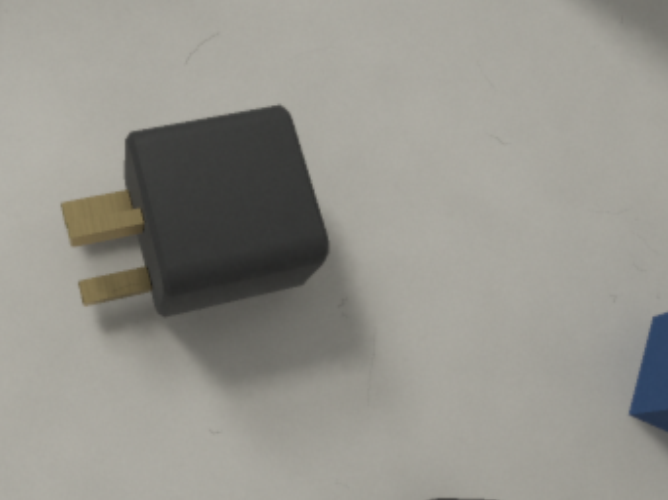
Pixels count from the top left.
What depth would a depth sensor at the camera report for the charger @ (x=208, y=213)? 191 millimeters
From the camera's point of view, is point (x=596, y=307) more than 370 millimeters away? No
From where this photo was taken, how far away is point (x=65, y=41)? 232 millimeters
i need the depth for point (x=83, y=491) 199 millimeters
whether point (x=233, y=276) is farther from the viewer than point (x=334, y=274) No
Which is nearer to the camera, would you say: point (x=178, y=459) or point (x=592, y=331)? Point (x=178, y=459)
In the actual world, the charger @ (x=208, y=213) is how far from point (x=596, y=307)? 127 millimeters
